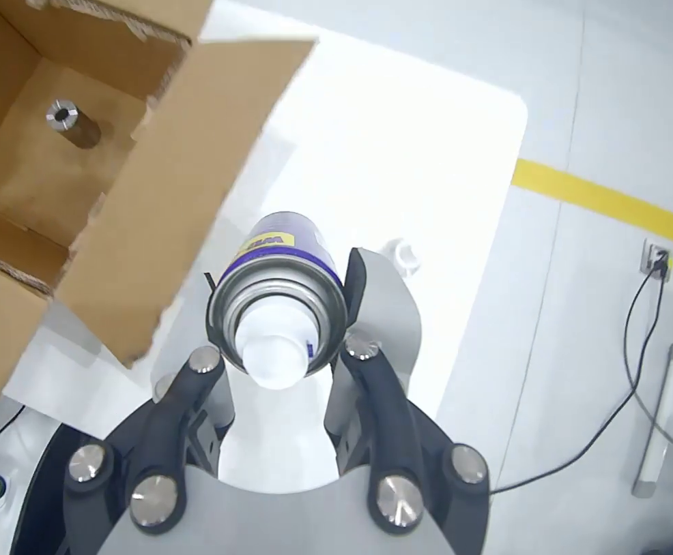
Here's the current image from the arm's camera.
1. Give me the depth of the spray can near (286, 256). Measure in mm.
Looks like 99 millimeters.
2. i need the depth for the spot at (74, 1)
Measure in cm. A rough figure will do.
24 centimeters, roughly.
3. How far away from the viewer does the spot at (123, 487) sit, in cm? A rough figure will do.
It's 7 centimeters away.
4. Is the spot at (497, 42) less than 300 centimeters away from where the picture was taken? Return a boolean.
True
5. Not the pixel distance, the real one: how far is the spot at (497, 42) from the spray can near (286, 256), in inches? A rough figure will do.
Best guess: 58 inches.
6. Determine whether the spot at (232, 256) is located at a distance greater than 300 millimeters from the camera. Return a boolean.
True
